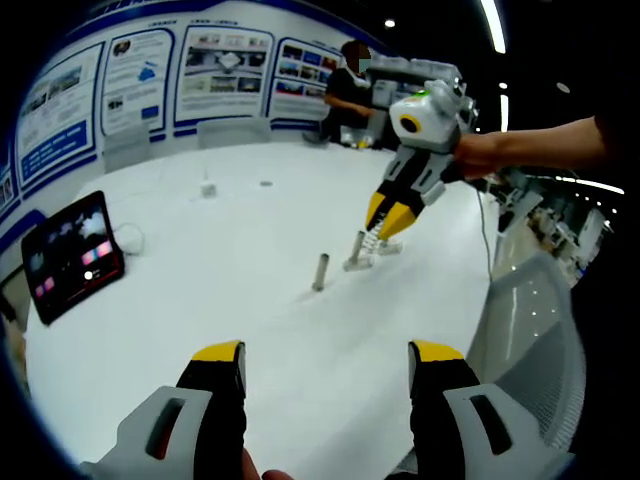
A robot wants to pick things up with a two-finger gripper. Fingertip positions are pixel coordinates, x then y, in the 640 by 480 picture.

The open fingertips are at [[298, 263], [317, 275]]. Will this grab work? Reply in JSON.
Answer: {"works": false, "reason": "finger_hits_object"}

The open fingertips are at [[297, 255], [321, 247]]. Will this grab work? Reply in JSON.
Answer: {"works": false, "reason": "misses"}

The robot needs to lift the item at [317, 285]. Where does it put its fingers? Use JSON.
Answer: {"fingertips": [[301, 276], [339, 272]]}

